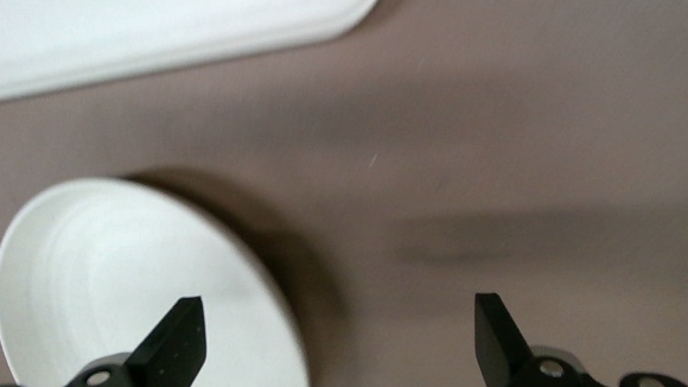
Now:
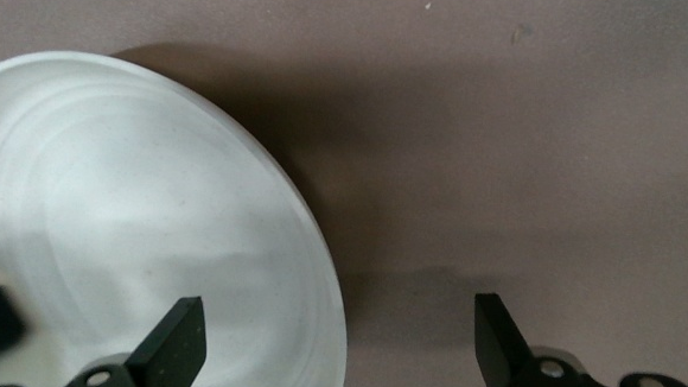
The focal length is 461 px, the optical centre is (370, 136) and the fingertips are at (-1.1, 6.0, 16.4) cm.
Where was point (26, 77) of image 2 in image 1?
[60, 201]
